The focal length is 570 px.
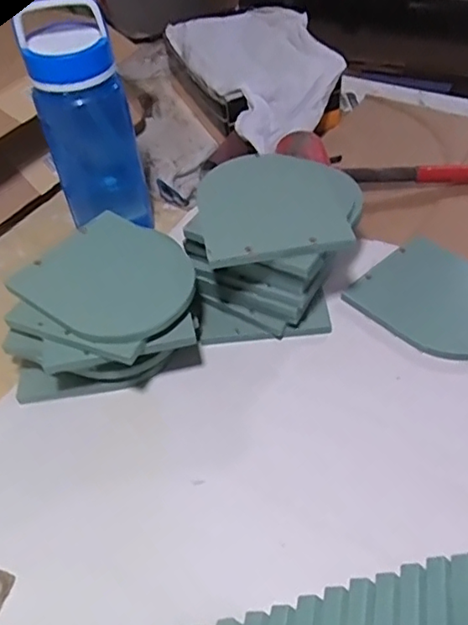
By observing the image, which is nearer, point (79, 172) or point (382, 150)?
point (79, 172)

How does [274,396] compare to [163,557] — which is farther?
[274,396]

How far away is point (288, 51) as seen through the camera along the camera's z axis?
974 millimetres

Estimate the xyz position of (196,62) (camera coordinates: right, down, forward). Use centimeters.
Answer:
(-6.2, -42.0, 98.2)

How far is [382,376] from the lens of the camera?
59.1cm

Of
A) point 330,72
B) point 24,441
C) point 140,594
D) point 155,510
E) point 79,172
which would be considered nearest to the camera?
point 140,594

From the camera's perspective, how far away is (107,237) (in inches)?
25.40

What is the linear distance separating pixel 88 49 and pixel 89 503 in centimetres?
46.0

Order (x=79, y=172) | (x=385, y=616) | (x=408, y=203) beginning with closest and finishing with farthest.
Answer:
1. (x=385, y=616)
2. (x=79, y=172)
3. (x=408, y=203)

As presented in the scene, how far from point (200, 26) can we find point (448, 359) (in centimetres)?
76.4

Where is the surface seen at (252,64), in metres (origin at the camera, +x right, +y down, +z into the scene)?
(0.031, -0.414, 0.970)

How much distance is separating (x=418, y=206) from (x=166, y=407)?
0.470 meters

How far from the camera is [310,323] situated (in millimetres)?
639

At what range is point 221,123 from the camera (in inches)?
36.18

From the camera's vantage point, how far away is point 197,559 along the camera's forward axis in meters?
0.469

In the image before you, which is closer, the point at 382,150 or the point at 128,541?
the point at 128,541

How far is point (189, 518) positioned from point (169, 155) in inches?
25.85

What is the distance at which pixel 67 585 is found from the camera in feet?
1.524

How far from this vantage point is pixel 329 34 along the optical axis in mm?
1929

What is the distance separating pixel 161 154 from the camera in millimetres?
981

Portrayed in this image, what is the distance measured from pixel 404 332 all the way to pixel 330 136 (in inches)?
18.62

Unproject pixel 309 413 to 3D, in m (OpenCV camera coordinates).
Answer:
(0.076, 0.102, 0.570)

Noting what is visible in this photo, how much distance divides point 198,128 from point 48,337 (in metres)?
0.602
